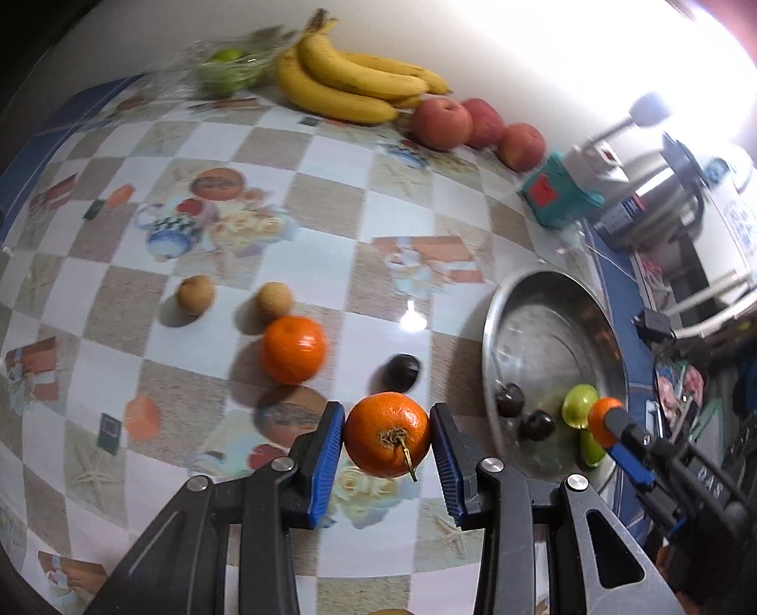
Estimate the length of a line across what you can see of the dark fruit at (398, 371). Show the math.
Physical size ~ 2.1 cm
Opposite edges: (385, 367), (417, 378)
Apparent size = sqrt((417 - 385)**2 + (378 - 367)**2) = 34 px
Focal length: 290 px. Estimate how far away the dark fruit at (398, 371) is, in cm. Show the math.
Depth = focal length * physical size / apparent size = 290 * 2.1 / 34 = 17.9 cm
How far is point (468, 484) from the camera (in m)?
0.071
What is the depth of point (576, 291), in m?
0.265
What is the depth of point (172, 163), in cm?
18.5
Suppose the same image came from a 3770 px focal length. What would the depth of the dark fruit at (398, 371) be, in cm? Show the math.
Depth = focal length * physical size / apparent size = 3770 * 2.1 / 34 = 232.9 cm
